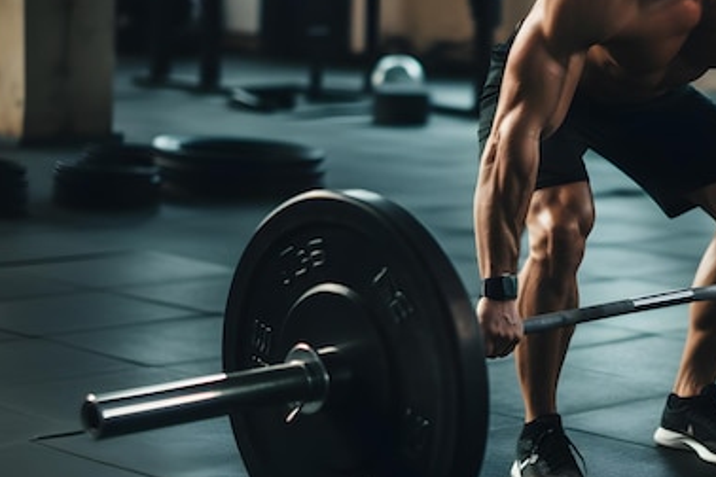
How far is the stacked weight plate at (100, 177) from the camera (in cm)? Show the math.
Endpoints: (53, 176), (160, 176)
Physical size ≈ 33.4 cm
Size in the image = 160 - 53 = 107 px
Focal length ≈ 1860 px
Depth = focal length × physical size / size in the image = 1860 × 33.4 / 107 = 580.6 cm
